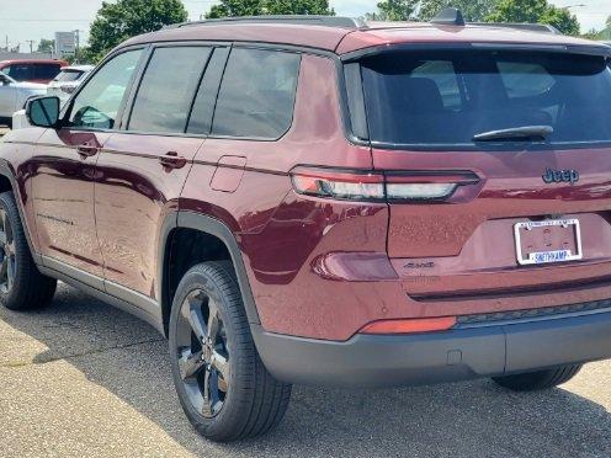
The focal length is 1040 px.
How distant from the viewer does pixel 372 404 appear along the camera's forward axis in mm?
4854

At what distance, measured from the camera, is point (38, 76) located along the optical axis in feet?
100

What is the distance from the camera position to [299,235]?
3.70 m

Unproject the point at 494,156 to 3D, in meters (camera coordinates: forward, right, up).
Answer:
(3.70, 0.68, 0.26)

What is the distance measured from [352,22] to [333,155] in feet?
2.28

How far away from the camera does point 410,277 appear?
358 centimetres

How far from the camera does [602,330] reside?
12.7ft

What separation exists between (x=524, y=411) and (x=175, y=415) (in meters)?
1.60

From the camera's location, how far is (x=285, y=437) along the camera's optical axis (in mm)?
4416

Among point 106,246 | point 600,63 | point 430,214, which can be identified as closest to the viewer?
point 430,214

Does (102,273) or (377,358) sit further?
(102,273)

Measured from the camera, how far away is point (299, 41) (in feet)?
13.5

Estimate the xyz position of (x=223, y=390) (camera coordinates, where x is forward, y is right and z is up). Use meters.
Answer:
(4.30, -0.34, -0.67)

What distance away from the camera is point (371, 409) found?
4.79 metres

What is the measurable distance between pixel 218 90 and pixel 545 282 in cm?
167

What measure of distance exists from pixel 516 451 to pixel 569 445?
0.85ft

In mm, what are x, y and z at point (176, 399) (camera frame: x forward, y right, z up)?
(4912, -607, -805)

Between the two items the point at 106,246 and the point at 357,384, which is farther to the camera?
the point at 106,246

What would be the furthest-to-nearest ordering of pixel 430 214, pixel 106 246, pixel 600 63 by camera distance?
1. pixel 106 246
2. pixel 600 63
3. pixel 430 214

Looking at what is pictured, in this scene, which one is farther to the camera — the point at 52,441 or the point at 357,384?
the point at 52,441

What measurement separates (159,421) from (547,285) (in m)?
1.86

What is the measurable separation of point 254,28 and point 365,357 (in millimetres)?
1651

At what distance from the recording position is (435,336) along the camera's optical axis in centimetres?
360
